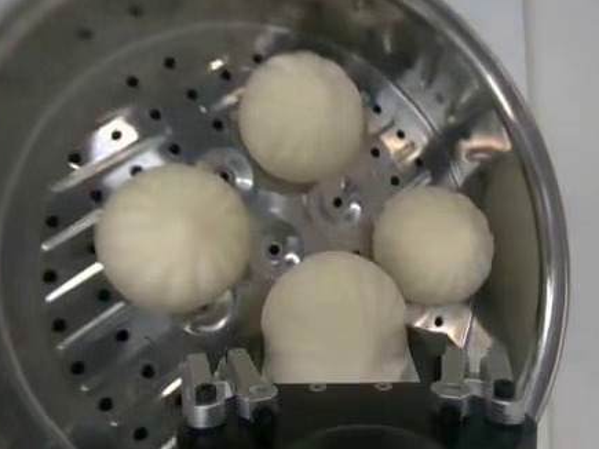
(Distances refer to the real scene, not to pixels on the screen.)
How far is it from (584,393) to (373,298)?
335 mm

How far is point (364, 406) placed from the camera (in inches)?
5.86

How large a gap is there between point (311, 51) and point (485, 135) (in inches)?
4.92

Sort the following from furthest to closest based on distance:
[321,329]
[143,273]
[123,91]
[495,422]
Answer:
[123,91], [321,329], [143,273], [495,422]

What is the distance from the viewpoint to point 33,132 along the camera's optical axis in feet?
0.786

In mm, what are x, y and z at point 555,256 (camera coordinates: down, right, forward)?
(18, 146, 250)

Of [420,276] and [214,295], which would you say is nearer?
[214,295]

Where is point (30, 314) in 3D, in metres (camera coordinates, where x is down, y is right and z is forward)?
(0.045, -0.133, 0.227)

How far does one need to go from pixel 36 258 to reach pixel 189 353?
0.301 feet

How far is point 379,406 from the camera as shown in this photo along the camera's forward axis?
149mm

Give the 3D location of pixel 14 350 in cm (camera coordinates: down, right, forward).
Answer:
(6.0, -13.4, 21.6)

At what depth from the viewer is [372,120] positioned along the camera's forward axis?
30.5 centimetres

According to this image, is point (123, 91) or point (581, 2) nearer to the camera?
point (123, 91)

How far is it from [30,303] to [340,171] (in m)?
0.188

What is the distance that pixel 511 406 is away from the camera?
144 mm

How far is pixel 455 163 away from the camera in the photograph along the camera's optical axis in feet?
1.008

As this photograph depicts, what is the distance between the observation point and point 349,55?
30.5cm

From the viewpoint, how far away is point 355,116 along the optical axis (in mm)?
260

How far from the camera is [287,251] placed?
0.899ft

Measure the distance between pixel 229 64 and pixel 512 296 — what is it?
0.227 meters

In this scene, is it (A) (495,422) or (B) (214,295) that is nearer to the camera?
(A) (495,422)

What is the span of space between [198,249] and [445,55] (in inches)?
7.22

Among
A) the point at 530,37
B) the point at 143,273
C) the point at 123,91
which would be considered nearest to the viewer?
the point at 143,273
